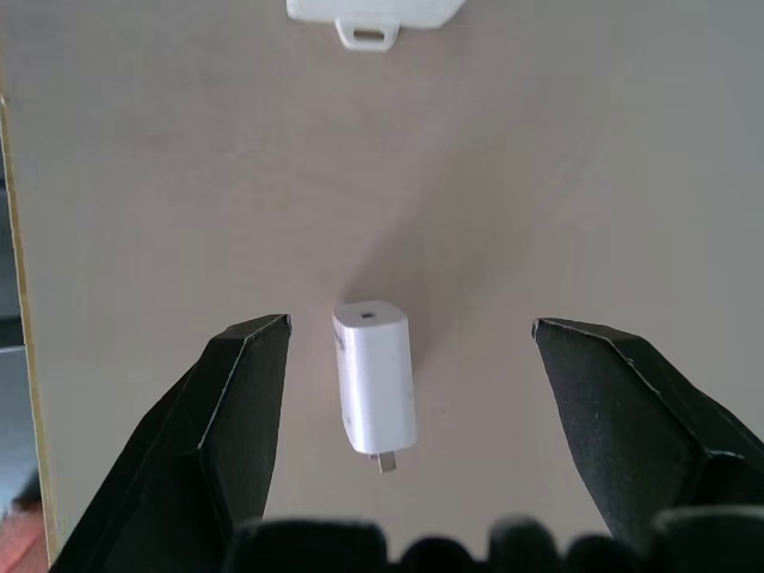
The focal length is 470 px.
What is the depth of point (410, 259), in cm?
18.6
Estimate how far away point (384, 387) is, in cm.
15.9
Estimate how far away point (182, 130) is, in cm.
15.8
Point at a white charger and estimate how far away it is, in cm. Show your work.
Location: (370, 328)
Opposite edges: (341, 390), (412, 383)
Span in the image = √((412 − 341)² + (390 − 383)²) = 71 px
True span ≈ 2.5 cm
Distance = focal length × true span ÷ span in the image = 470 × 2.5 ÷ 71 = 16.5 cm
